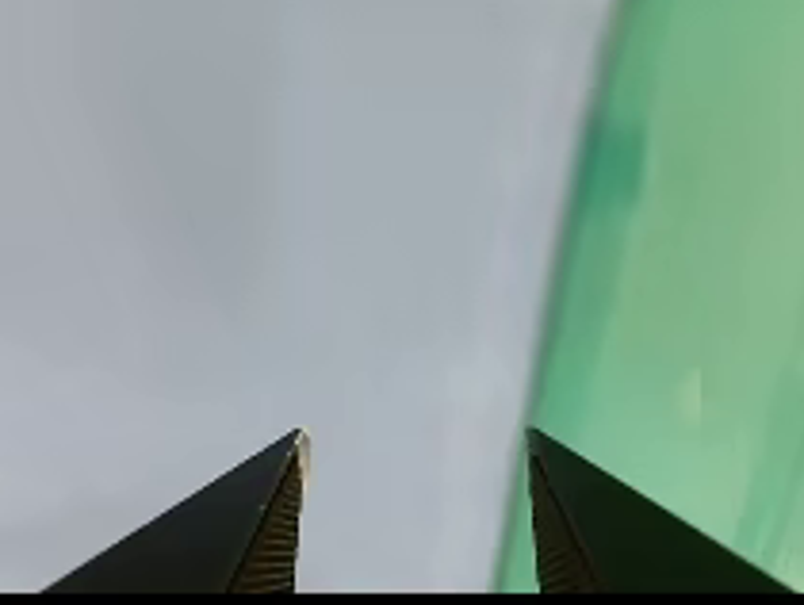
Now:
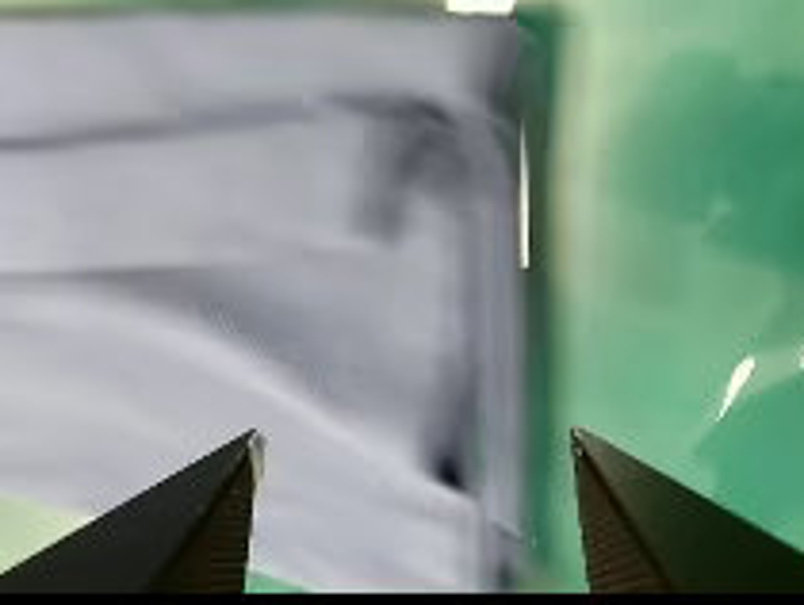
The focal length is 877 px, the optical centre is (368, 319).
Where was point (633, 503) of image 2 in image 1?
on the gripper
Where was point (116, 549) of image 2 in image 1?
on the gripper
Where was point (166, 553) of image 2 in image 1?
on the gripper
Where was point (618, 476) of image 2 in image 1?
on the gripper
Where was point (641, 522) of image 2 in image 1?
on the gripper
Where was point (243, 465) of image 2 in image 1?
on the gripper
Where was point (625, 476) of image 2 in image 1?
on the gripper
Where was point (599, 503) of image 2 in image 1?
on the gripper
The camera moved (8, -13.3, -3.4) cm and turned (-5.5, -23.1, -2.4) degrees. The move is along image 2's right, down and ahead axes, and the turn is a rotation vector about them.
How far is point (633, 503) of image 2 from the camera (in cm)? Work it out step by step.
Same point in image 1: it moves with the camera, so can't triangulate
Depth ≈ 13.1 cm
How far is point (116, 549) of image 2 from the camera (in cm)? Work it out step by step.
Same point in image 1: it moves with the camera, so can't triangulate
Depth ≈ 11.7 cm
